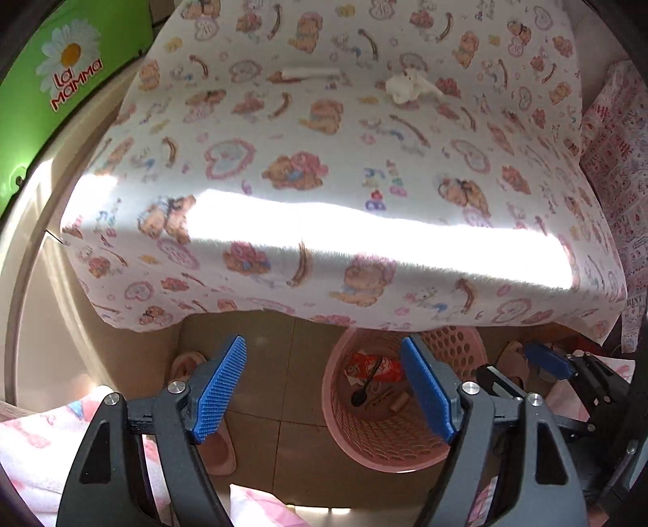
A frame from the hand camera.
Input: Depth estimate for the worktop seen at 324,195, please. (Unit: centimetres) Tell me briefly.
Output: Somewhere near 12.0cm.
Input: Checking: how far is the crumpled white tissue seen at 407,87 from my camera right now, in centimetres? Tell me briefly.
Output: Looks like 16.0cm.
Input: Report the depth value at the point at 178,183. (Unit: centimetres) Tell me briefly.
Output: Roughly 12.0cm from the viewpoint.
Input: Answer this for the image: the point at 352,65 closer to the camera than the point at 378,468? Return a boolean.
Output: True
